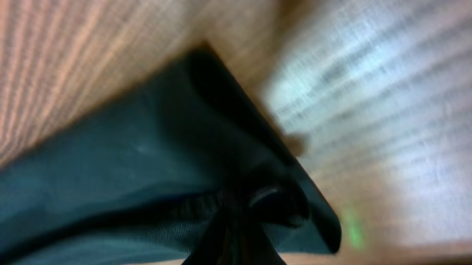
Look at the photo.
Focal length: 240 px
To line up with the black fabric @ (169, 180), the gripper must shift left.
The remaining forward travel before the fingers are even with the black fabric @ (169, 180) is 34 millimeters.
